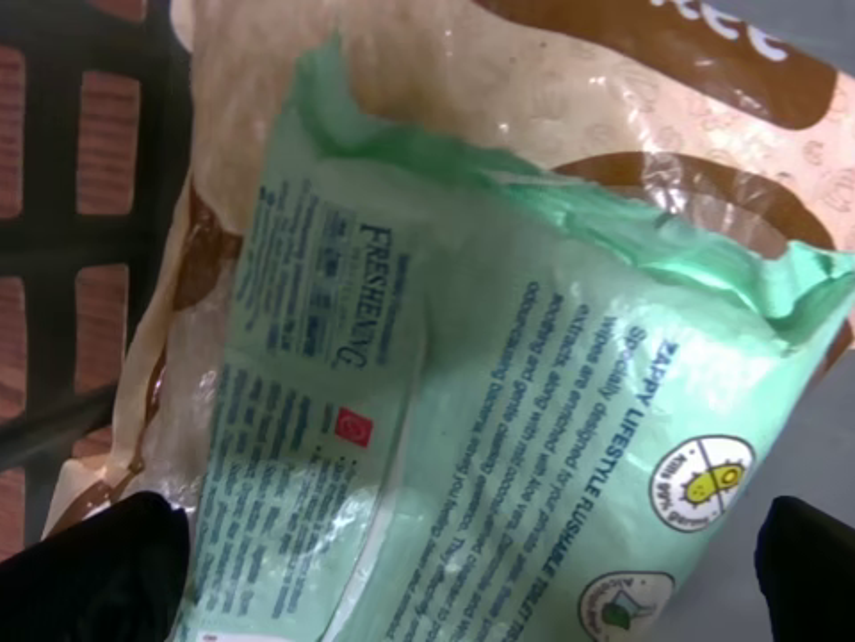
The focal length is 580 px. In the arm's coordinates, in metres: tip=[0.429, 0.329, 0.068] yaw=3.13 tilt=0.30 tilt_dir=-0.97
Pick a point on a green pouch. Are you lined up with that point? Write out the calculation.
Green pouch: pixel (521, 364)
Spot straight below the gripper: (448, 527)
Error right in the picture ≈ 0.013 m
Error up in the picture ≈ 0.034 m
Picture right, in the arm's axes = (cos(yaw), sin(yaw)) = (cos(3.13), sin(3.13)) = (-1.000, 0.012)
Picture up, in the arm's axes = (-sin(yaw), cos(yaw)) = (-0.012, -1.000)
Move = error right * picture right + error up * picture up = 0.013 * (-1.000, 0.012) + 0.034 * (-0.012, -1.000) = (-0.013, -0.034) m
Goal = tip + move = (0.429, 0.329) + (-0.013, -0.034) = (0.416, 0.295) m
Length of the move = sqrt((-0.013)^2 + (-0.034)^2) = 0.036 m
Lined up (within 0.02 m)? 0.036 >= 0.02, so no
